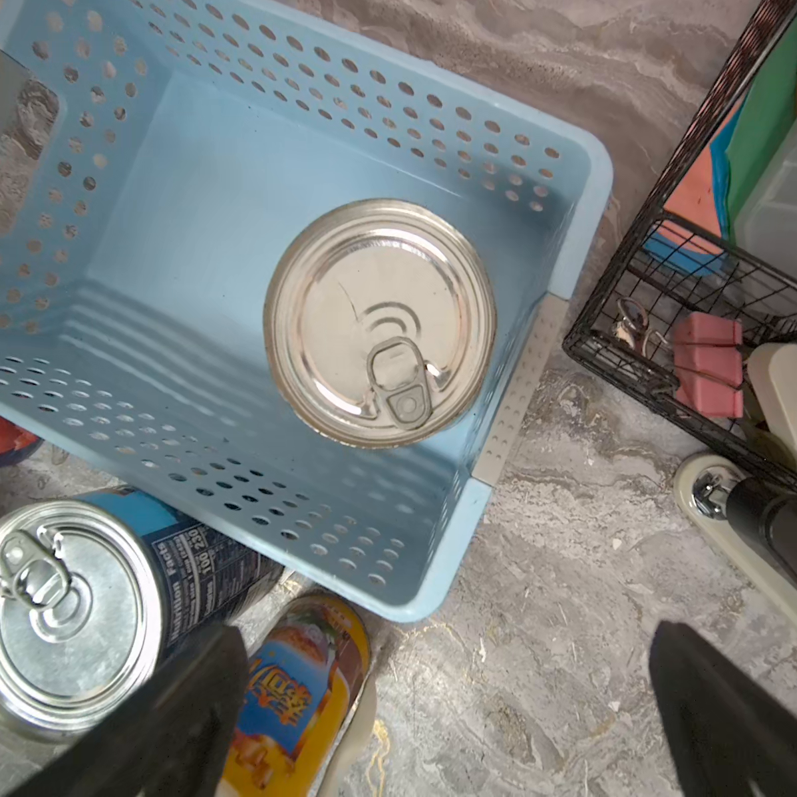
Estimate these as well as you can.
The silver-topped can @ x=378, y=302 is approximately 8.7 cm in width.
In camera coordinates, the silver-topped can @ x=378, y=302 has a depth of 16.9 cm.
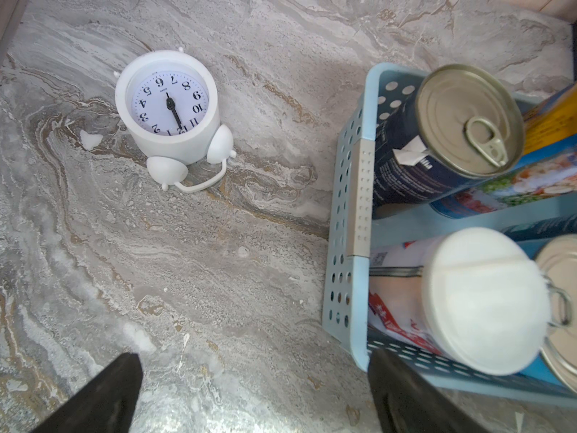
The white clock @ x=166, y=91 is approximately 7.8 cm in width.
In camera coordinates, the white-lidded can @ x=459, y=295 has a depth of 11.6 cm.
